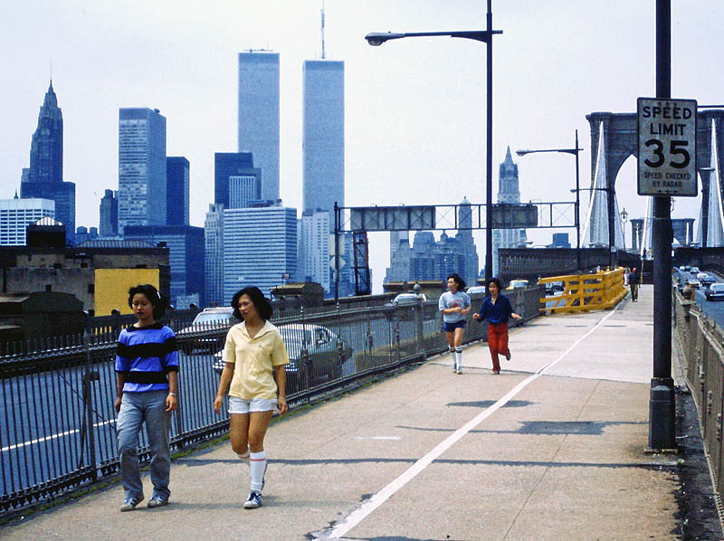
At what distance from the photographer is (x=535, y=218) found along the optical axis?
77.9 metres

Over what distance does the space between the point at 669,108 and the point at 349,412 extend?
19.5 feet

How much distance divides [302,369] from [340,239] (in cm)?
6114

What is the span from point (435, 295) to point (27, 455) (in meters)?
57.0

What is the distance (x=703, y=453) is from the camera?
10.5 metres

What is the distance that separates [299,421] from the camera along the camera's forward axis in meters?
13.4

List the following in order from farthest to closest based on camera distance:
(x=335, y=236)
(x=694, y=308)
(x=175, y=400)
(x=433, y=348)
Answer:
(x=335, y=236), (x=433, y=348), (x=694, y=308), (x=175, y=400)

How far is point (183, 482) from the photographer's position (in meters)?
9.57

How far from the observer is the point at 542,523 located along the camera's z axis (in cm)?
774

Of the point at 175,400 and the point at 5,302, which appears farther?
the point at 5,302

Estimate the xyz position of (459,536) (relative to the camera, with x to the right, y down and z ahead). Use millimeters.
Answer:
(678, 1852, 7391)

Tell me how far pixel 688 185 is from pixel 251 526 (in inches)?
219

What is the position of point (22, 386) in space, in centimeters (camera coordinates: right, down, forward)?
(-281, 96, 876)

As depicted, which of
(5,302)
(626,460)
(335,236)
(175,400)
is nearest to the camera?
(175,400)

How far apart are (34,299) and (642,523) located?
28.7 m

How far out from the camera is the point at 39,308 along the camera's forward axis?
3341cm

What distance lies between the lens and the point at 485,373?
19.0m

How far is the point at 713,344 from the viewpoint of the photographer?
10.0 meters

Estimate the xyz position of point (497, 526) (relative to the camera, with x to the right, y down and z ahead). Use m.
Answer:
(0.98, 1.85, 7.65)

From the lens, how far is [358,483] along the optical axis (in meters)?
9.31

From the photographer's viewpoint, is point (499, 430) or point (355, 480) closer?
point (355, 480)

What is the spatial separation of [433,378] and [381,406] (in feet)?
12.1

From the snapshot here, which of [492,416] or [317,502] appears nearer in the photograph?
[317,502]
